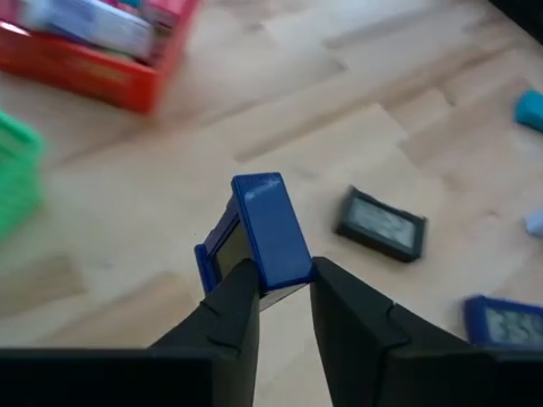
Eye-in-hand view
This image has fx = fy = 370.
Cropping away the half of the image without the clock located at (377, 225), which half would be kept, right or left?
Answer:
Right.
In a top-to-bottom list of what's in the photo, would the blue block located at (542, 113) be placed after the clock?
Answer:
No.
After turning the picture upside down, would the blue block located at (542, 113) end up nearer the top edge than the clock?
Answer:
No.
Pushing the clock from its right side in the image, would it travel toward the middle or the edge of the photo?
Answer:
The middle.
